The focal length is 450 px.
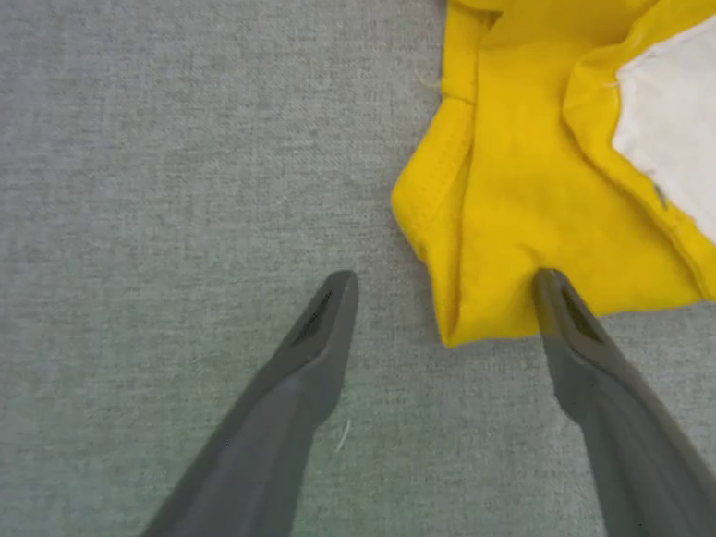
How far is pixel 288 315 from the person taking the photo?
0.109m

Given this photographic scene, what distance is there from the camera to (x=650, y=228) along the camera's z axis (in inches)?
3.72

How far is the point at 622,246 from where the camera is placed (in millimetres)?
96

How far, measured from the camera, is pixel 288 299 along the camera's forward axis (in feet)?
0.357

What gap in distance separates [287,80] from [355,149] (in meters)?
0.025

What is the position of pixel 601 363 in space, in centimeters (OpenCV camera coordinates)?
(4.1, 1.6, 7.2)

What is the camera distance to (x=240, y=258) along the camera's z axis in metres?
0.111

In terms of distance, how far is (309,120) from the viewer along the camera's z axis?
11.4cm

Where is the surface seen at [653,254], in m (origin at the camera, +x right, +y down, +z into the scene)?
(0.068, -0.003, 0.095)

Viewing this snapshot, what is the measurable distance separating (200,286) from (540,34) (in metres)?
0.102

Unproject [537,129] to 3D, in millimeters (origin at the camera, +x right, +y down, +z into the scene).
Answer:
(42, -33, 100)

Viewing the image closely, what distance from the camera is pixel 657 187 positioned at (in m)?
0.092

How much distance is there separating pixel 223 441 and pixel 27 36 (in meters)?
0.120

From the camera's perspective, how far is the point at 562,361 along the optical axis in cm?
8.0

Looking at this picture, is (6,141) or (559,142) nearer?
(559,142)

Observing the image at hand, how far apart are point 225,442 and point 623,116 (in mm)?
105

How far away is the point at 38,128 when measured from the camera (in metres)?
0.119

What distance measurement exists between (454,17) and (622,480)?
0.356 feet

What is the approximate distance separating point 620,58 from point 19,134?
0.148 metres
